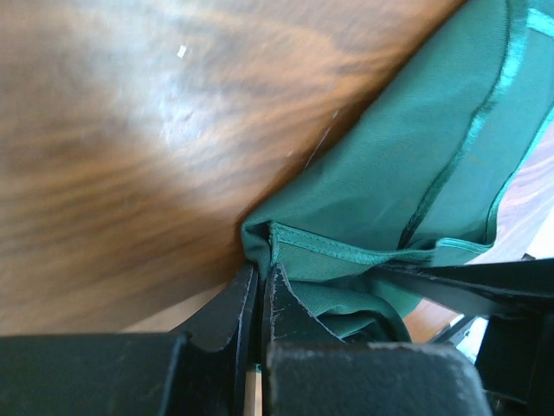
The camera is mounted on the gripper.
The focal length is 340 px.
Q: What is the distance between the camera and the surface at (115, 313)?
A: ~0.121 metres
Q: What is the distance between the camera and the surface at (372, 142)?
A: ~0.148 metres
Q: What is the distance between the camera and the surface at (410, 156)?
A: ~0.173 metres
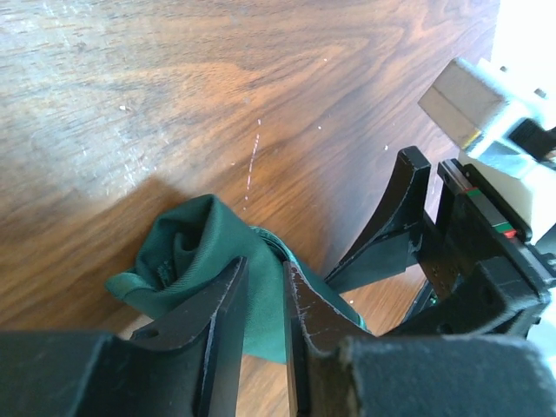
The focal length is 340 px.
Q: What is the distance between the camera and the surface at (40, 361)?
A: ~0.031 metres
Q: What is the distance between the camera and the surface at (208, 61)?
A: ~0.133 metres
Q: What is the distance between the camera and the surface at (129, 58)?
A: ~0.110 metres
